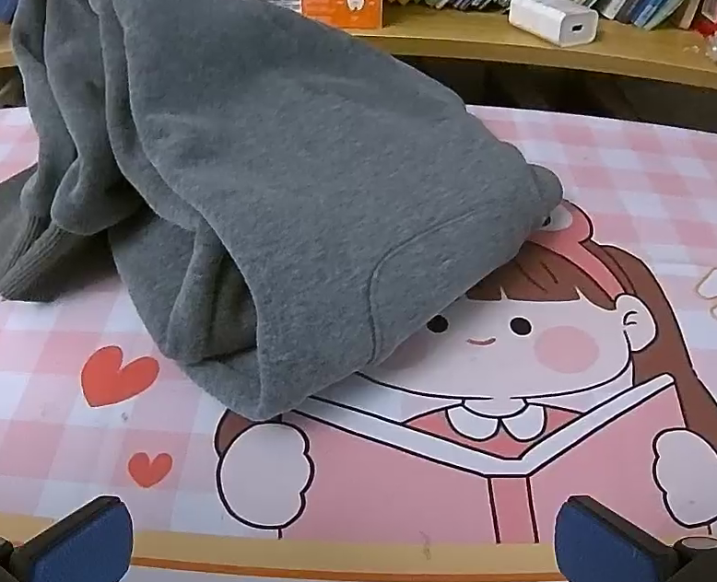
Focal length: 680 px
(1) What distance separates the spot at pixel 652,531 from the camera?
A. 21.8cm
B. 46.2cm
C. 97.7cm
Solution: A
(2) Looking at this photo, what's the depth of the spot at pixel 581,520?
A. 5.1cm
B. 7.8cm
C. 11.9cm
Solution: C
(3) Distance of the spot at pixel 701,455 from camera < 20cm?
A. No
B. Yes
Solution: A
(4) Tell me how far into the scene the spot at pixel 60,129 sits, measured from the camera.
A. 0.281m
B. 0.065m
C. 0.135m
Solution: A
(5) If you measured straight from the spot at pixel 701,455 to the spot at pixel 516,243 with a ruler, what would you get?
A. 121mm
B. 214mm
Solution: A
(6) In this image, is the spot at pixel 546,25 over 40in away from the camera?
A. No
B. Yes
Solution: A
